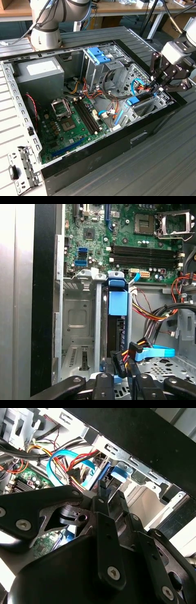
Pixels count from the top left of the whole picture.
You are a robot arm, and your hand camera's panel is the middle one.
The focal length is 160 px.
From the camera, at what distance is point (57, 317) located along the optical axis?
0.163 metres

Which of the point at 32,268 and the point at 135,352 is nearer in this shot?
the point at 135,352

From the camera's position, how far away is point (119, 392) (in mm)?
178

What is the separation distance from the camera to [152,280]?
33.0 centimetres

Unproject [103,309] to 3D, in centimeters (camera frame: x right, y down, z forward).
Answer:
(0.7, 0.8, 18.7)

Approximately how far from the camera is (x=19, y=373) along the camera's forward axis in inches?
12.70

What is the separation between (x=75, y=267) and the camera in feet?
1.028

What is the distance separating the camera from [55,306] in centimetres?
16.0

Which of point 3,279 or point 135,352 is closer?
point 135,352

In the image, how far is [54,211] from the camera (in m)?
0.156

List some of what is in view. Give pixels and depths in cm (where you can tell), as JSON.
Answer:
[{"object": "blue plastic bracket", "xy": [117, 302], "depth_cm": 17.8}, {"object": "flat light-blue cable", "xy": [154, 352]}]

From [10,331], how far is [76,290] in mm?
149

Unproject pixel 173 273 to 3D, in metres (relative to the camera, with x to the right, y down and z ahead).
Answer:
(0.159, -0.060, 0.333)

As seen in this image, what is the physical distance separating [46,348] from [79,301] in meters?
0.183

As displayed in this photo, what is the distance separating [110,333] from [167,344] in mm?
224

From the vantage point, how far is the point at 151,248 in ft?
1.078

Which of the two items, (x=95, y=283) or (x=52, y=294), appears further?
(x=95, y=283)

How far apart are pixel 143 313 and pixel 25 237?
0.267 m
